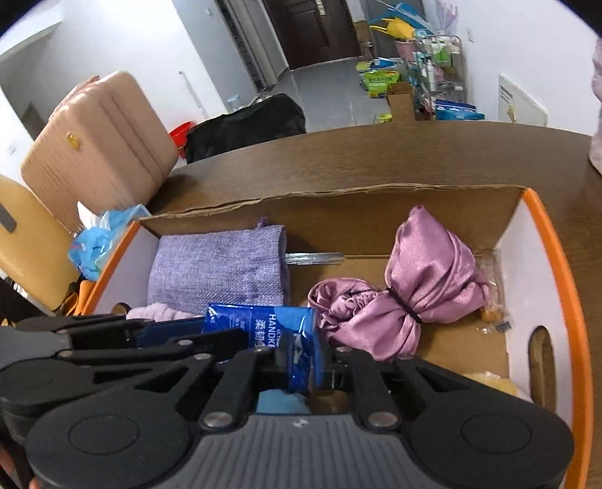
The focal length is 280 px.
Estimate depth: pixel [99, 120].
0.265 m

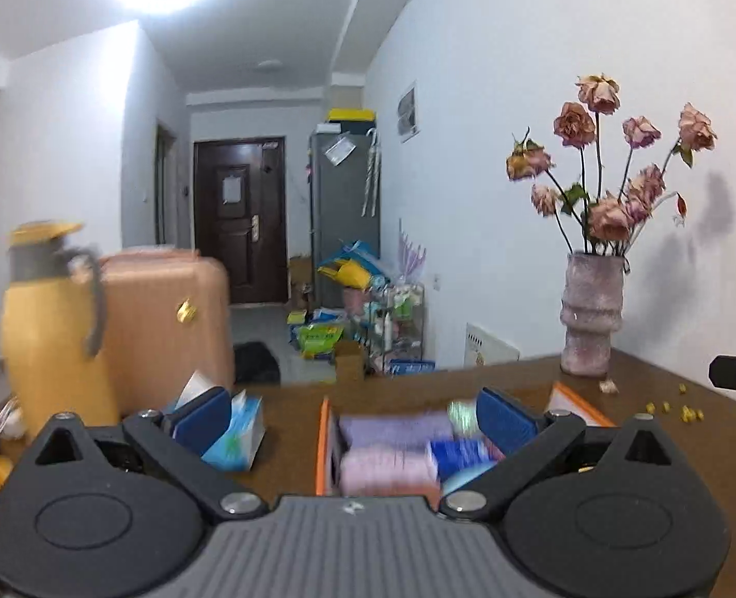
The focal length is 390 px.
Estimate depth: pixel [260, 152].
4.348 m

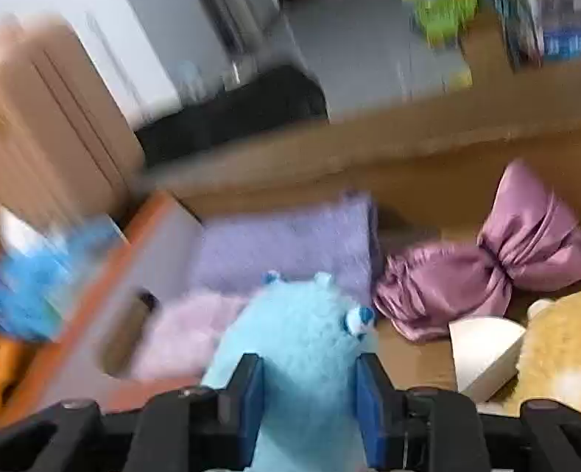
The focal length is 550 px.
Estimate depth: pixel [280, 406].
0.135 m

